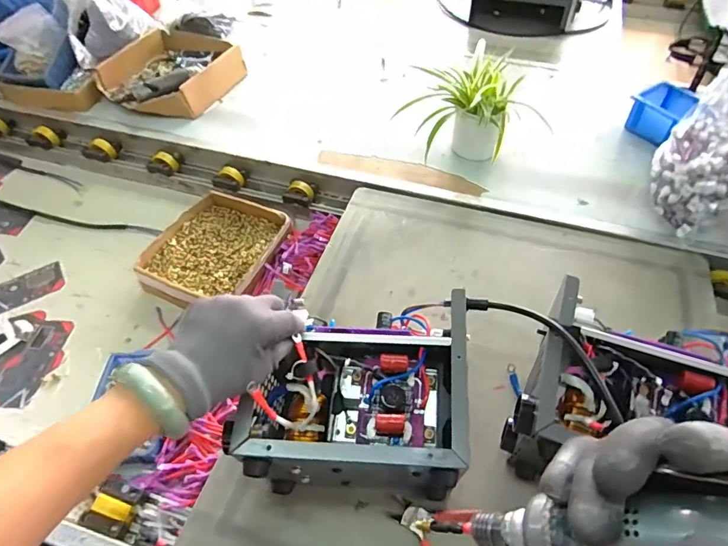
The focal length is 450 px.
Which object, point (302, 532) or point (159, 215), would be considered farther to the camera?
point (159, 215)

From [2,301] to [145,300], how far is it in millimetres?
242

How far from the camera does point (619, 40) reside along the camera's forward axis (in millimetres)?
1115

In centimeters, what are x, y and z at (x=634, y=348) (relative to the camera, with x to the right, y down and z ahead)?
(26.5, 7.4, 41.4)

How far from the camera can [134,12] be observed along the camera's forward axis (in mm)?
1059

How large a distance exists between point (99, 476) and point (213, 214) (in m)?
0.591

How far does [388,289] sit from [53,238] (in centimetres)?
66.0

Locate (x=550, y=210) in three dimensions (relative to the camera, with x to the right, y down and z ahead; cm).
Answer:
(32.5, -10.8, 74.7)

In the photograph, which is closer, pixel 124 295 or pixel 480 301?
pixel 480 301

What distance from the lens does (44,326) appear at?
76.3 cm

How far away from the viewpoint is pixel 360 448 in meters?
0.402

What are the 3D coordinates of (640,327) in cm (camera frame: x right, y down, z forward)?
(38.7, 7.6, 59.0)

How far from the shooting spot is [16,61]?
98.8 centimetres

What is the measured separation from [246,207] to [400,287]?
1.186 ft

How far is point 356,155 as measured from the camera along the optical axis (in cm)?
86.6

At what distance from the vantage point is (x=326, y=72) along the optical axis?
1.065 metres

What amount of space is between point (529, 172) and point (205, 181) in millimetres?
622

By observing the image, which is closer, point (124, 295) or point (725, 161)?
point (725, 161)

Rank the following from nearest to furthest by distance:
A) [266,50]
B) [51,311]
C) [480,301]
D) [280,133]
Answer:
[480,301], [51,311], [280,133], [266,50]

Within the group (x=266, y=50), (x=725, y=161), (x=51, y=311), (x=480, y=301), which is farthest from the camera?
(x=266, y=50)

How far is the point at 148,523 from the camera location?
0.542 meters

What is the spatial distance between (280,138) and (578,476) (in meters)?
0.842

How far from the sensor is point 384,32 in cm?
135.3
